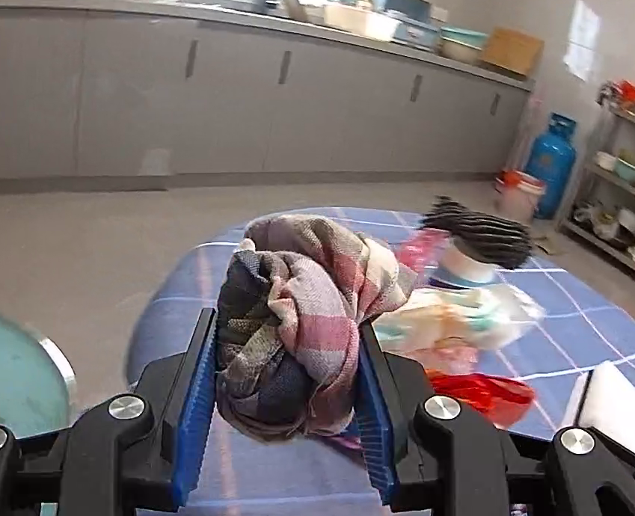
<question>The spot at pixel column 199, row 398 or the spot at pixel column 410, row 173, farther from camera? Reply in plain English.</question>
<answer>The spot at pixel column 410, row 173 lies farther out.</answer>
<question>What's the depth to the spot at pixel column 256, row 28? Reply in plain English.</question>
<answer>Somewhere near 5.6 ft.</answer>
<question>Give the depth of the spot at pixel column 462, row 268 relative to the camera. Reply in plain English.</question>
<answer>Roughly 1.3 ft.</answer>
<question>The spot at pixel column 633, row 162 — depth? Reply in plain English.</question>
<answer>Approximately 7.7 ft.</answer>
<question>What's the depth to the spot at pixel column 357, row 108? Reply in plain English.</question>
<answer>Around 7.3 ft.</answer>
<question>Estimate depth: the spot at pixel column 227, row 407. Reply in plain English.</question>
<answer>That's 0.4 ft.</answer>
